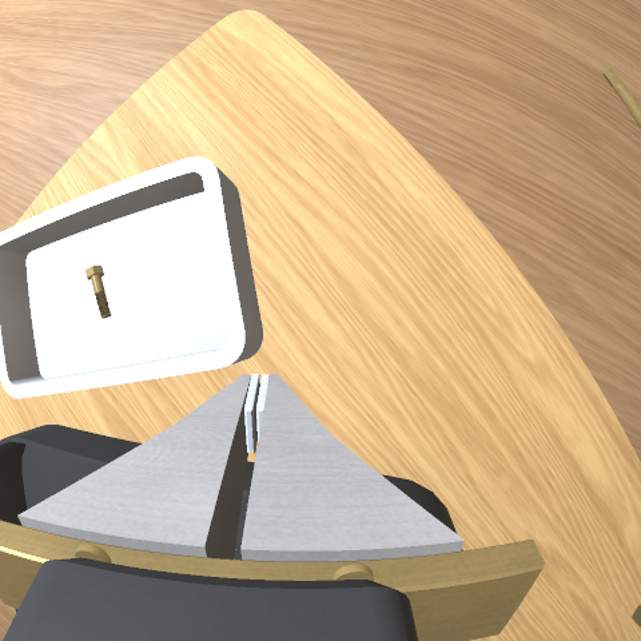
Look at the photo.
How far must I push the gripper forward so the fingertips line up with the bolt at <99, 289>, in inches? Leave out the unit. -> 3.8
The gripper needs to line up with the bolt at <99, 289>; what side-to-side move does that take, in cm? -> 9.4 to the left
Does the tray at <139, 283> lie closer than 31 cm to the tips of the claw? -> yes
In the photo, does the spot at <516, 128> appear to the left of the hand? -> no
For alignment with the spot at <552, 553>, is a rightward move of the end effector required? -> yes
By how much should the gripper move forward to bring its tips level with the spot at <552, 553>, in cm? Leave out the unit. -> 2.0
